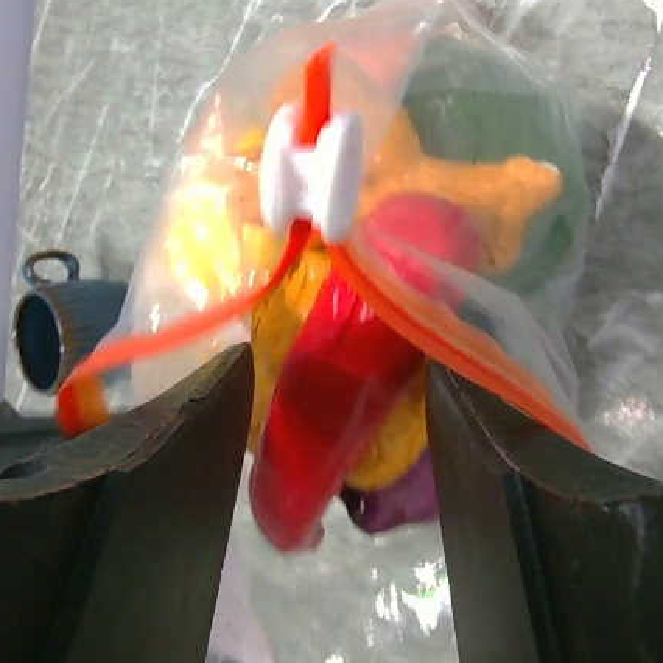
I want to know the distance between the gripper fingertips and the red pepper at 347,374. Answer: Around 0.2 in, I'd say.
